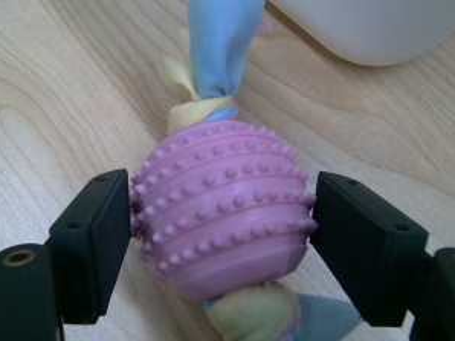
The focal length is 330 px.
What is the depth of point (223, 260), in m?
0.078
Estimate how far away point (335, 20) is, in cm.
13.3
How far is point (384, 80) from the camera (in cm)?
15.6
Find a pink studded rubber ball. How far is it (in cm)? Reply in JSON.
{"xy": [220, 201], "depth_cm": 7.9}
